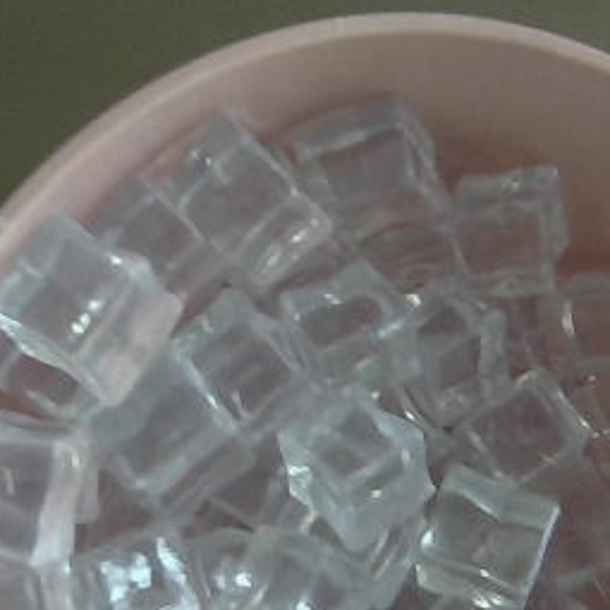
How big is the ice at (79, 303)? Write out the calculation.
True size ≈ 2.9 cm
Edge pixels: (15, 264), (158, 351)
Size in pixels = √((158 - 15)² + (351 - 264)²) = 167 px
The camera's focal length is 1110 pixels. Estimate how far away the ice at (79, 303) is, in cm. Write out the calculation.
Distance = focal length × true size / size in pixels = 1110 × 2.9 / 167 = 19.3 cm
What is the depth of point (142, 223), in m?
0.204
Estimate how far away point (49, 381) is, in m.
0.196
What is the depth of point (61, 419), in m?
0.198
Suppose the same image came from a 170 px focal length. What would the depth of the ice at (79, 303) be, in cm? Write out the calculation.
Distance = focal length × true size / size in pixels = 170 × 2.9 / 167 = 3.0 cm
